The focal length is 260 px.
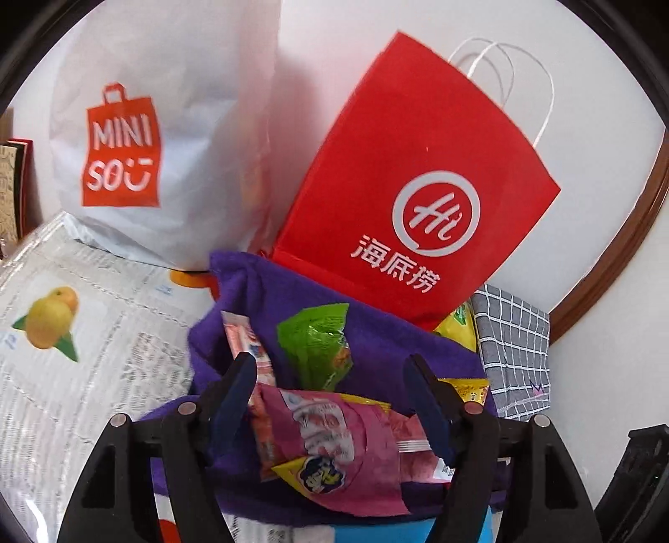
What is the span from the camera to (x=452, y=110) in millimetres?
143

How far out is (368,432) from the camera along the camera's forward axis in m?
0.13

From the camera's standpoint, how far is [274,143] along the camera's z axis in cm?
25.9

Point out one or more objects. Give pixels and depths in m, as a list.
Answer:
- pink snack packet (335, 443): 0.117 m
- purple cloth (376, 334): 0.279 m

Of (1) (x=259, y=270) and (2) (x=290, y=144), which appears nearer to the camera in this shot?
(1) (x=259, y=270)

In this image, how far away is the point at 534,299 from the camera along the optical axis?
0.46 meters

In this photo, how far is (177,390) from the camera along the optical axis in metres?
0.15

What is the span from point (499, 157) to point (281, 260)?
8.84 inches

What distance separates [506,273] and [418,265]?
292 millimetres

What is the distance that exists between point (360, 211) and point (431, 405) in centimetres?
16.8

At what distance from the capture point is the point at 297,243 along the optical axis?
0.769 feet

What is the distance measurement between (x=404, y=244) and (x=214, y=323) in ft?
0.57

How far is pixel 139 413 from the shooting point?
0.12m

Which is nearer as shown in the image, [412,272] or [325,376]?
[325,376]

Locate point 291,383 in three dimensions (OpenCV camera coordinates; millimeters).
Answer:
(-31, 76, 198)

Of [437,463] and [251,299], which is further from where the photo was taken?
[251,299]

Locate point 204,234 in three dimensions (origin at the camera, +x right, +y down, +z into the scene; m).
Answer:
(-0.104, -0.046, 0.191)

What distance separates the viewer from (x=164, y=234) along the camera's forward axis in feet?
0.57
